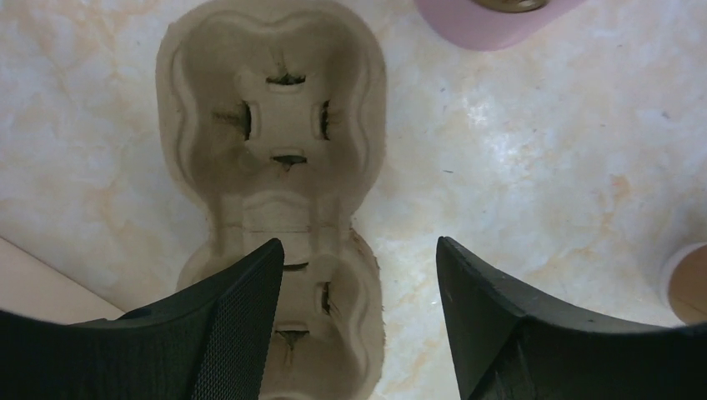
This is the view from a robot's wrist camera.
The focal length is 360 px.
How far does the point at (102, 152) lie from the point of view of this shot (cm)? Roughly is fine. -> That's 25 cm.
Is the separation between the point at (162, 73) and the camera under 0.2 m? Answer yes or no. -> Yes
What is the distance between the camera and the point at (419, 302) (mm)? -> 271 mm or so.
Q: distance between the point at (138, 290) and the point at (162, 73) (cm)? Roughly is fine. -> Just about 18 cm.
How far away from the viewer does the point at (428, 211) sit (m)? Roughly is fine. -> The depth is 0.26 m.
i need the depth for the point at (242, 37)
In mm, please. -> Around 166 mm.
